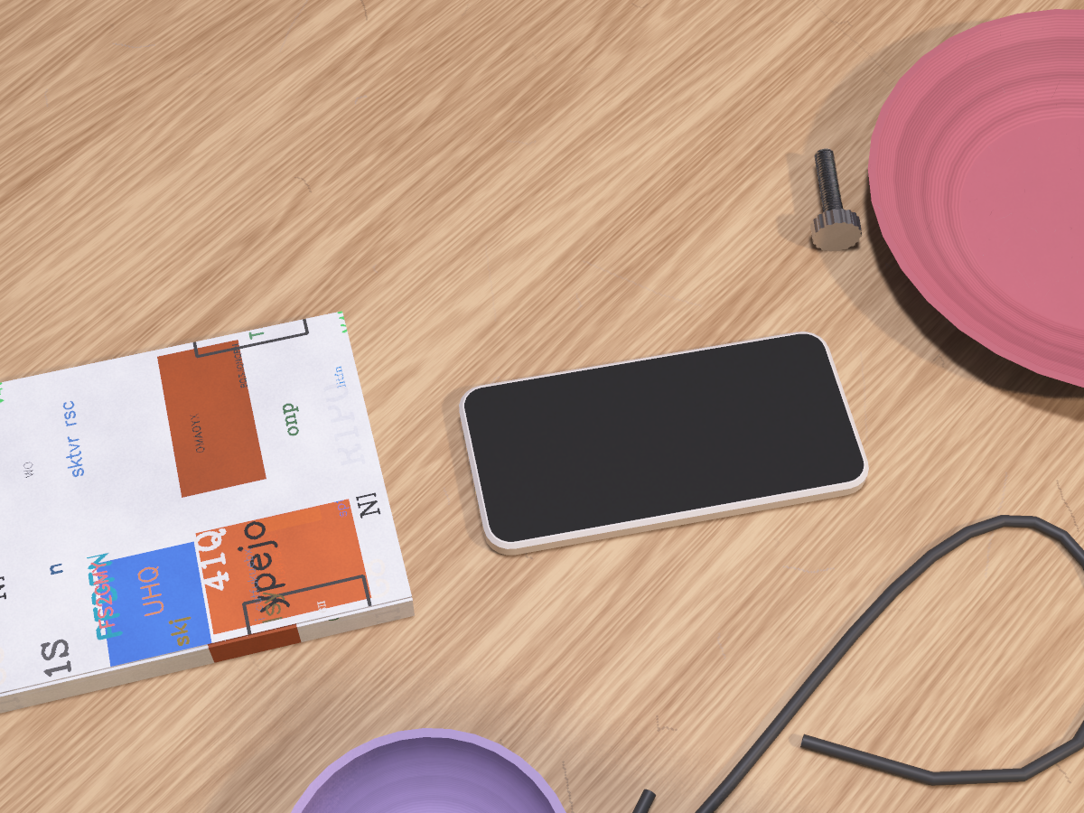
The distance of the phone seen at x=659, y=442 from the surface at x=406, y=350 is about 4.1 in.
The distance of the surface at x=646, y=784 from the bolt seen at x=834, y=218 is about 9.1 in.
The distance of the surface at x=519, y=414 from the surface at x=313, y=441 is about 3.0 in.
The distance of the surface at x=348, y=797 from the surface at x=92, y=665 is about 3.9 in.
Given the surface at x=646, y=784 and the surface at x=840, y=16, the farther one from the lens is the surface at x=840, y=16.
